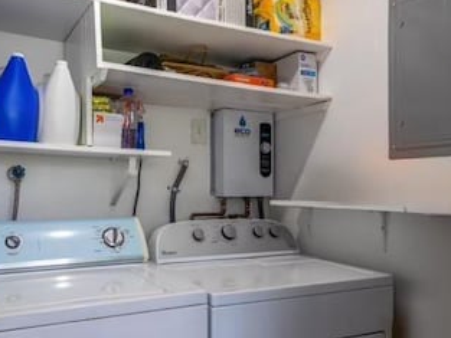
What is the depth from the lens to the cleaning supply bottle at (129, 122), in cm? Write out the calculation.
Edges: (129, 87), (130, 149)
Actual size across the line of sight ≈ 26.6 cm
Apparent size = √((130 - 129)² + (149 - 87)²) = 62 px
Focal length ≈ 410 px
Distance from the camera = focal length · actual size / apparent size = 410 · 26.6 / 62 = 175.9 cm
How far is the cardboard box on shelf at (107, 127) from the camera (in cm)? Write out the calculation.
Edges: (107, 112), (107, 147)
Actual size across the line of sight ≈ 14.0 cm
Apparent size = 147 - 112 = 35 px
Distance from the camera = focal length · actual size / apparent size = 410 · 14.0 / 35 = 164.0 cm
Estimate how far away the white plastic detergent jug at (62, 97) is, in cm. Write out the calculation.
Edges: (62, 59), (58, 144)
Actual size across the line of sight ≈ 31.2 cm
Apparent size = √((62 - 58)² + (144 - 59)²) = 85 px
Distance from the camera = focal length · actual size / apparent size = 410 · 31.2 / 85 = 150.5 cm
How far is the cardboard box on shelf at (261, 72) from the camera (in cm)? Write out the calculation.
Edges: (240, 65), (277, 83)
Actual size across the line of sight ≈ 19.9 cm
Apparent size = √((277 - 240)² + (83 - 65)²) = 41 px
Distance from the camera = focal length · actual size / apparent size = 410 · 19.9 / 41 = 199.0 cm
